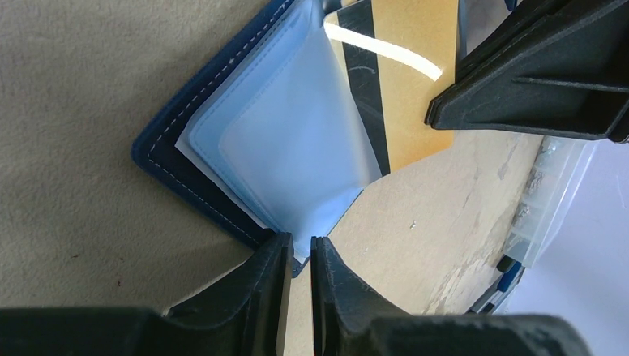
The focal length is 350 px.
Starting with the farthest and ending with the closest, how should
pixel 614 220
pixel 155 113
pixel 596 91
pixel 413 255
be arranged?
pixel 614 220, pixel 413 255, pixel 596 91, pixel 155 113

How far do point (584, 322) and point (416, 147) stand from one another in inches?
30.50

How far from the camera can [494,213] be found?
16.21 inches

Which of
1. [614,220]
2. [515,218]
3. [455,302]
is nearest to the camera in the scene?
[455,302]

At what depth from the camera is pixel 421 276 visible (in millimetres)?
309

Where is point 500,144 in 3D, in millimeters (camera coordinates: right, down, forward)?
(177, -32, 329)

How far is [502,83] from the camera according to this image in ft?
0.493

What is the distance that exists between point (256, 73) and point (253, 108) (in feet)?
0.035

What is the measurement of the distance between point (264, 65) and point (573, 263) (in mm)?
812

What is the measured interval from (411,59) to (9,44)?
5.01 inches

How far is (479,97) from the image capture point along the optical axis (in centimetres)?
15.3

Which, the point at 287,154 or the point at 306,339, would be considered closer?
the point at 287,154

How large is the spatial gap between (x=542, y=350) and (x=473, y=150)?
27.7cm

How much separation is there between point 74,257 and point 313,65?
93mm

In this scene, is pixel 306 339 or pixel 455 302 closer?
pixel 306 339

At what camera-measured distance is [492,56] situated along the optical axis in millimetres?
148

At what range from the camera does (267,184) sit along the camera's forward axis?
0.128m

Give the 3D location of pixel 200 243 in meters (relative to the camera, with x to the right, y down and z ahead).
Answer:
(-0.041, 0.024, 0.125)

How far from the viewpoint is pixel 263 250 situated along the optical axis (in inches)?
4.62

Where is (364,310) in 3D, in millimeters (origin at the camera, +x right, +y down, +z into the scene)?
(10, 28, 72)

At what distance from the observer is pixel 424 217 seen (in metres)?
0.264

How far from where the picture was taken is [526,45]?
0.140 meters

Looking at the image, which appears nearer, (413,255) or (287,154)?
(287,154)
